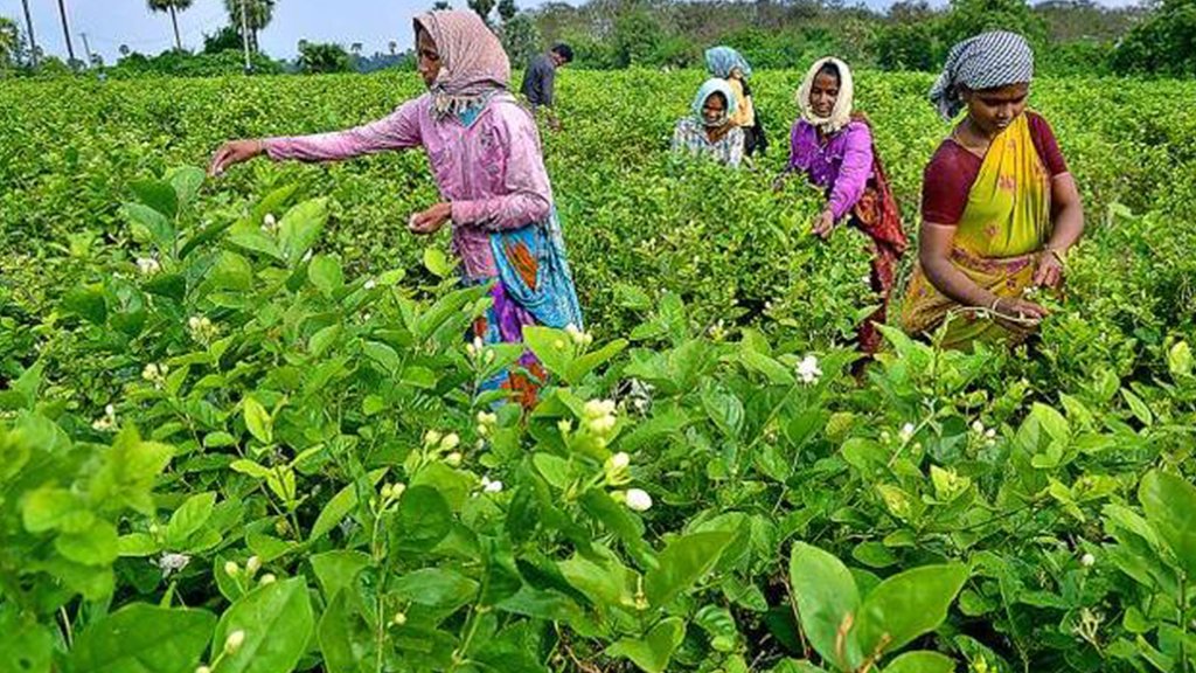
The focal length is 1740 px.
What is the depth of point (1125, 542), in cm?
281.7
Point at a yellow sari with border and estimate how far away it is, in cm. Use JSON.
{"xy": [989, 243], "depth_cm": 475.2}
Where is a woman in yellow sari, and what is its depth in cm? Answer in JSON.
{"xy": [991, 202], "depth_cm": 469.6}
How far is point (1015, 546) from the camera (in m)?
3.042
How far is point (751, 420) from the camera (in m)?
3.062
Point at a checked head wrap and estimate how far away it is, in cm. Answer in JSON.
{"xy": [982, 68], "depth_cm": 452.5}
